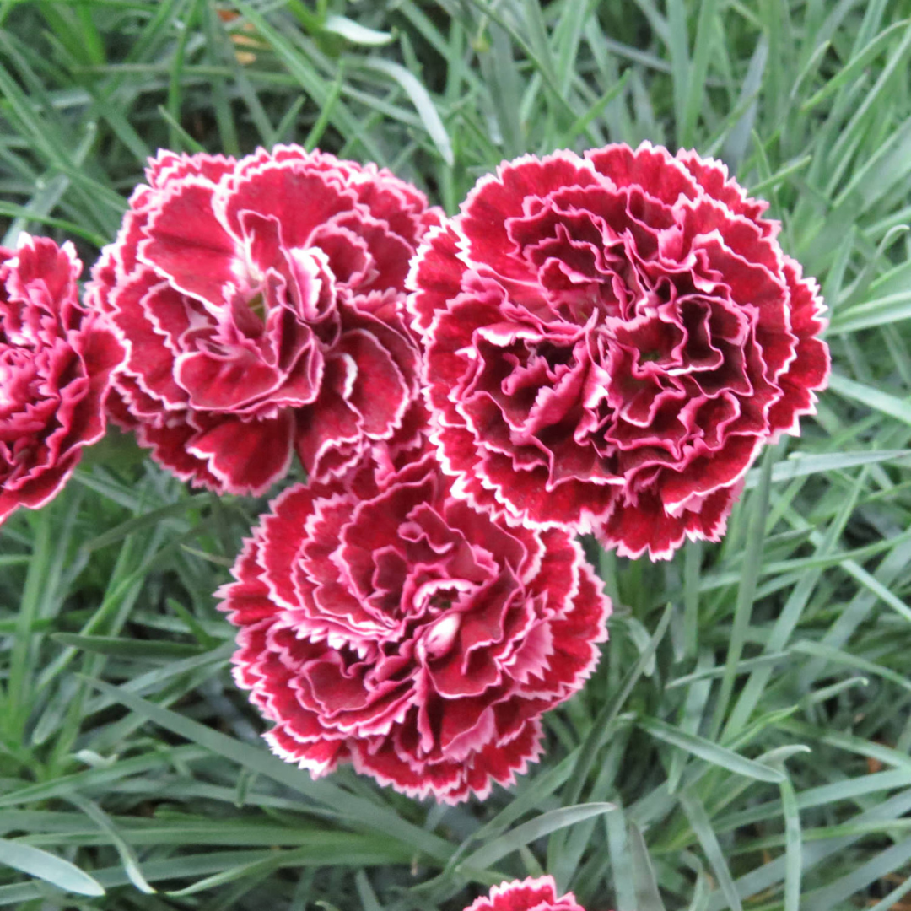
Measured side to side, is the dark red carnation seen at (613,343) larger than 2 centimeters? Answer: Yes.
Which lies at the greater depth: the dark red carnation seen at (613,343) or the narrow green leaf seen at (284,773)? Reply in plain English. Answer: As for the dark red carnation seen at (613,343) and the narrow green leaf seen at (284,773), the farther away is the narrow green leaf.
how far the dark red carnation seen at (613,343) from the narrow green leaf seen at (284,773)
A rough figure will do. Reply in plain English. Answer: As the crow flies, the dark red carnation seen at (613,343) to the narrow green leaf seen at (284,773) is 7 centimeters.
